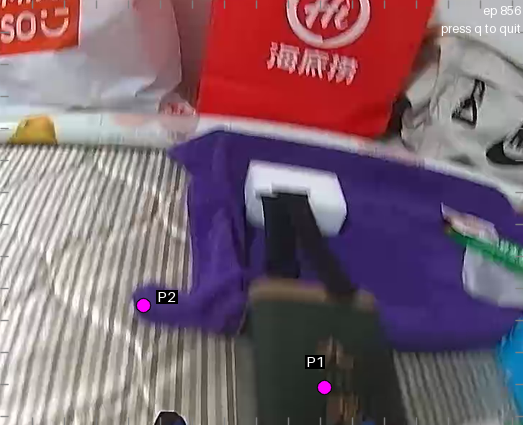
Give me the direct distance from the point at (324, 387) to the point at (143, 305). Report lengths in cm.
12.5
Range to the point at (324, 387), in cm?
19.6
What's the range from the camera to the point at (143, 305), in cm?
26.2
